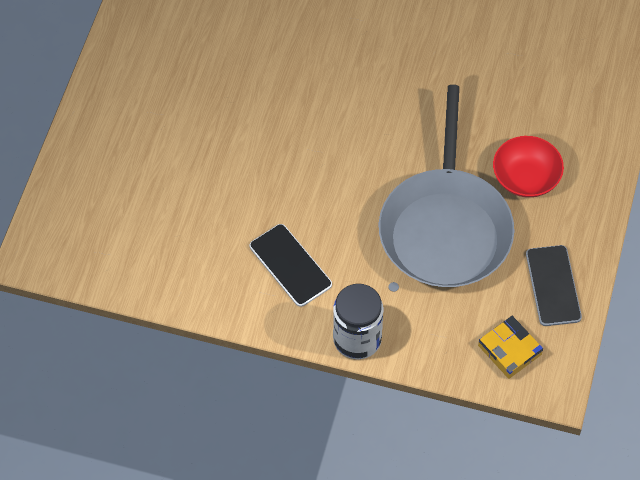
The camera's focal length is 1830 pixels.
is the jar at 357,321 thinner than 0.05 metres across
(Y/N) N
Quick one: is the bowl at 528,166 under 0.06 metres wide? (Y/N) N
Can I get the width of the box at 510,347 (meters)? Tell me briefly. Around 0.08 metres across.
